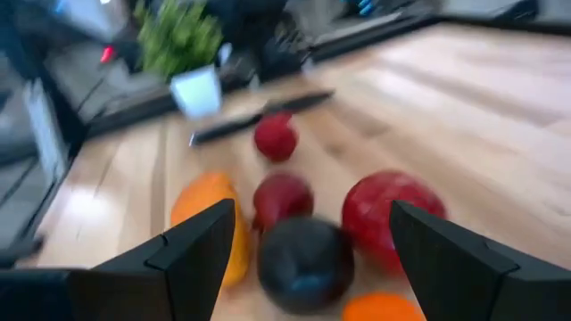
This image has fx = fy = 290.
Measure how far the dark purple fruit at (306, 263) sits above or below the gripper's centerline in the wrist view. Answer: Down 4.8 cm
How far do the fingertips need to slide left or right to match up with the red fruit at (284, 194)? Answer: Left 1.2 cm
Gripper aimed at the dark knife at (296, 105), within 3 cm? Write 1 for yes and 0 for no. Answer: 1
